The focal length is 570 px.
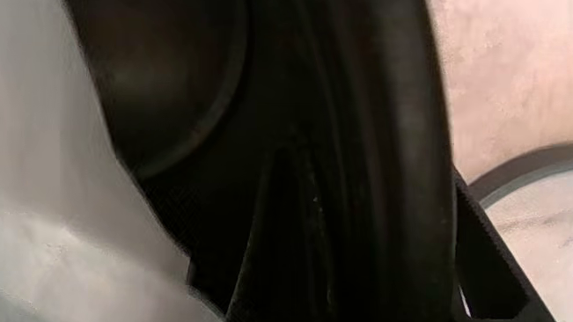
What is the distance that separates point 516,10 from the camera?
0.316m

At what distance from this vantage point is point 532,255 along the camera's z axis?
14.78 inches

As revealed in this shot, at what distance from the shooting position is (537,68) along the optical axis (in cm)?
32.9

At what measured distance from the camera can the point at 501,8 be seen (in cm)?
31.6

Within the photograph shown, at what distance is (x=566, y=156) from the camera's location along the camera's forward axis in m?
0.345

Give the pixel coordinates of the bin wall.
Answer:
[348, 69]

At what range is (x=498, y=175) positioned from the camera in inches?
13.82

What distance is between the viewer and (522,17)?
317 mm

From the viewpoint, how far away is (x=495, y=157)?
0.349m
